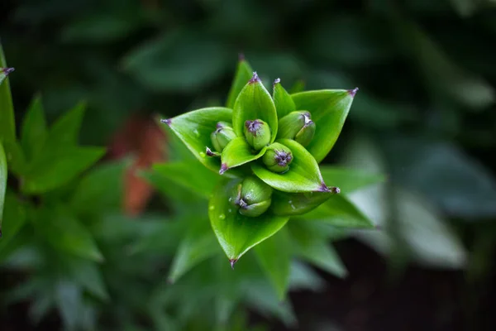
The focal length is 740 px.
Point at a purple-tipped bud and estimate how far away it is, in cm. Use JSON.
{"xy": [252, 197], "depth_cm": 40.4}
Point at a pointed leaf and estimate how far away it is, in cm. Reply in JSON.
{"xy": [59, 168], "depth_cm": 49.4}
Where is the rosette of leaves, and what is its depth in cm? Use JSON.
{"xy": [262, 155], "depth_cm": 40.9}
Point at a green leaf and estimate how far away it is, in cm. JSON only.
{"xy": [238, 224], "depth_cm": 41.5}
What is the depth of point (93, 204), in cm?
55.9
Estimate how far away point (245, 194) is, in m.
0.405
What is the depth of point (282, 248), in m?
0.491
